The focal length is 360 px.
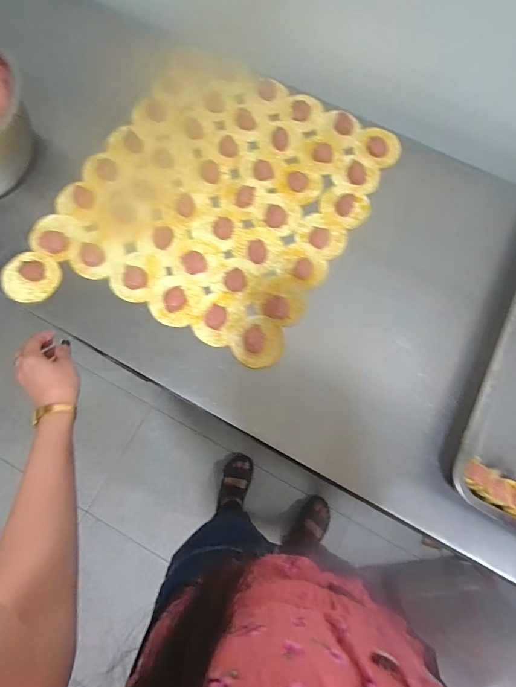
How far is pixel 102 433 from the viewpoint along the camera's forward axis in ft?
3.968

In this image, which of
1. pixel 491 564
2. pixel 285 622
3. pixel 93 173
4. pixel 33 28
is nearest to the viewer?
pixel 285 622

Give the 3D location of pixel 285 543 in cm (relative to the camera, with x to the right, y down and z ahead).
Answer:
(9.0, 65.6, 118.0)

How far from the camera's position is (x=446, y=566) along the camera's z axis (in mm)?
1048

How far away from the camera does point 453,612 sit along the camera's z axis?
3.329 ft

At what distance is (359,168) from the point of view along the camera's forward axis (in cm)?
61.6

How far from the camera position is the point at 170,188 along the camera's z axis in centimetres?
60.8

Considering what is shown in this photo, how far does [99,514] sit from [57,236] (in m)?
0.947

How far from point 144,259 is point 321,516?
1007 millimetres

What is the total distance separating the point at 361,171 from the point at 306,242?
0.161m

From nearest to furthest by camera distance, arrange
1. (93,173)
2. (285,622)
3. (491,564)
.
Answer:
(285,622) < (491,564) < (93,173)

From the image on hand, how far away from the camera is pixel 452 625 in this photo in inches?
39.53

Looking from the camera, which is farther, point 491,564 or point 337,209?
point 337,209

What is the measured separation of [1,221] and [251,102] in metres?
0.491

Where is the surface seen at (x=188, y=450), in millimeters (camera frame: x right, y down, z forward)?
(-240, 366, 1233)

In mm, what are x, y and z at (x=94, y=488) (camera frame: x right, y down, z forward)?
(-532, 471, 1170)

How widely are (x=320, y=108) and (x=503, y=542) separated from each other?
2.496ft

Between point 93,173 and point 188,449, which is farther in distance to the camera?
point 188,449

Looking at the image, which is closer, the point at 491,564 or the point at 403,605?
the point at 491,564

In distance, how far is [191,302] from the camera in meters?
0.558

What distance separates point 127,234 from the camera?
1.911 feet

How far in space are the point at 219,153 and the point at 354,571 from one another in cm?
117.9

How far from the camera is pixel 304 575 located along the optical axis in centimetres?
37.2
